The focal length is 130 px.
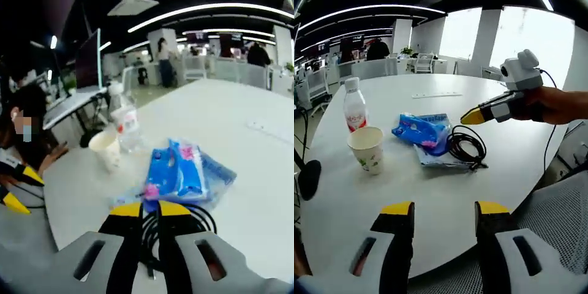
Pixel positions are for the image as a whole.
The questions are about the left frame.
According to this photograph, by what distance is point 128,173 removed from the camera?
286mm

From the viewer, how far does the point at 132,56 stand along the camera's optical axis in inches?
144.20

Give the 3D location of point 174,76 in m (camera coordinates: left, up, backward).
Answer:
(-0.735, 1.883, -3.049)

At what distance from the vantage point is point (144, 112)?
0.528 metres

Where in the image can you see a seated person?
[23,135]

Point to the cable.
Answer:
(152, 230)

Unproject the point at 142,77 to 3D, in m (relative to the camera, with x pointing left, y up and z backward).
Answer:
(0.147, 2.356, -3.918)

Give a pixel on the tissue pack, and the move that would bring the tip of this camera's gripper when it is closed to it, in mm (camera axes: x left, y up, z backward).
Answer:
(179, 174), offset (-43, 8, -71)

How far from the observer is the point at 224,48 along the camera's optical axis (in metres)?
1.786

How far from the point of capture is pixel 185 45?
257.6 centimetres

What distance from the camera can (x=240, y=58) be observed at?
72.09 inches

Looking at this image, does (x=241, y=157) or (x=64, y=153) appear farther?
(x=64, y=153)

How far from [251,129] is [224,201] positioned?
0.253 meters

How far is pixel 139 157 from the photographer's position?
321 mm

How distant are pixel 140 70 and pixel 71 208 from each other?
14.743ft

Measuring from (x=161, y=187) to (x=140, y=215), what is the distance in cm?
13.2

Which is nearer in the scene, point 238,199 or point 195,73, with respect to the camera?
point 238,199

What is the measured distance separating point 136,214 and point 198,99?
56.9cm

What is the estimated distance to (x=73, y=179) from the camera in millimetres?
304

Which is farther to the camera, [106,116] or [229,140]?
[106,116]
